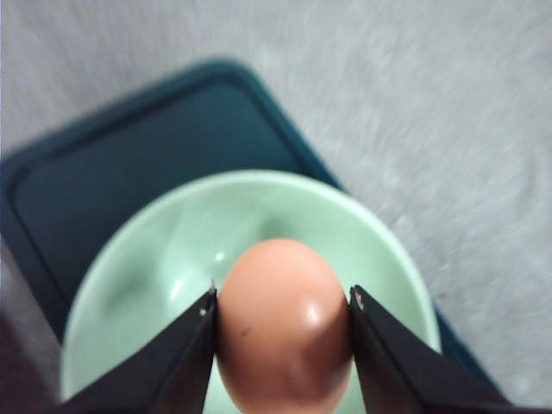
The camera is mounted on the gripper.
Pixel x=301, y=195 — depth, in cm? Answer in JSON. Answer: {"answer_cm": 17.3}
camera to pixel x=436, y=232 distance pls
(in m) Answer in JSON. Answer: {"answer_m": 0.237}
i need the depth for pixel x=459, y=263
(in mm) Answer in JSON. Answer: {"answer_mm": 233}
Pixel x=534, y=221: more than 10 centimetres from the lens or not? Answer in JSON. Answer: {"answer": true}
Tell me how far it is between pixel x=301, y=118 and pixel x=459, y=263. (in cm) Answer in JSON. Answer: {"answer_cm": 13.0}
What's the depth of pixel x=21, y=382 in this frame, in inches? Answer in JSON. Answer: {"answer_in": 7.2}
